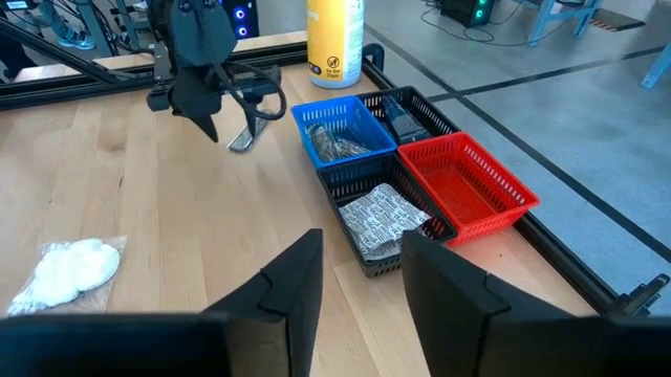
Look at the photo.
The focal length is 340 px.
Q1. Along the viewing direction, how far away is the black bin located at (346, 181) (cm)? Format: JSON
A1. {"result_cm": 46.0}

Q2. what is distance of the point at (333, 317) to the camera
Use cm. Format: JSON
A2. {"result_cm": 35.0}

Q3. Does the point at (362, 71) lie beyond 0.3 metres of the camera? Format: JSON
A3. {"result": true}

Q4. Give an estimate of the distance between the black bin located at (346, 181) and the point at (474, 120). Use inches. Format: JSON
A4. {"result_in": 73.4}

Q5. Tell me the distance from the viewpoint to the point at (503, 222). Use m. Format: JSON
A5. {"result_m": 0.399}

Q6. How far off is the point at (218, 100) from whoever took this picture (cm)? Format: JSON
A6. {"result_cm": 40.5}

